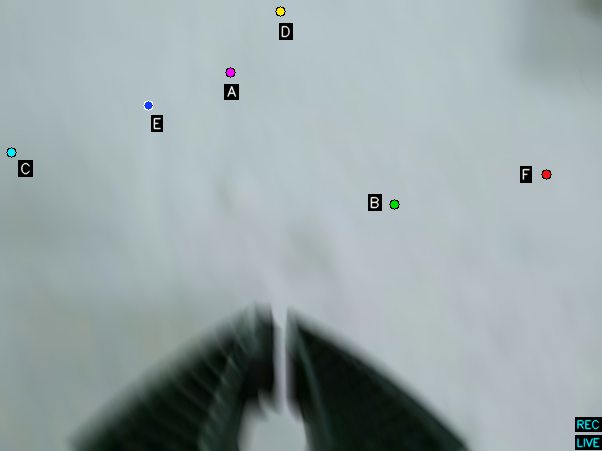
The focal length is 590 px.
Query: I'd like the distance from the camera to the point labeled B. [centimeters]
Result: 18.1 centimetres
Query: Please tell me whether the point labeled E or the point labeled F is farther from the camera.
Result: the point labeled E
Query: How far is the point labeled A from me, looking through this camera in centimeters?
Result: 21.0 centimetres
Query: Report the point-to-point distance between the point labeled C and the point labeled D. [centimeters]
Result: 10.8 centimetres
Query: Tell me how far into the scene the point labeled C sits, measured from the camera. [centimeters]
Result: 21.0 centimetres
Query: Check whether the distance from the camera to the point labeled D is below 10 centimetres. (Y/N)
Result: N
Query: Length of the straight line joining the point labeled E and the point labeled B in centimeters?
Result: 9.4 centimetres
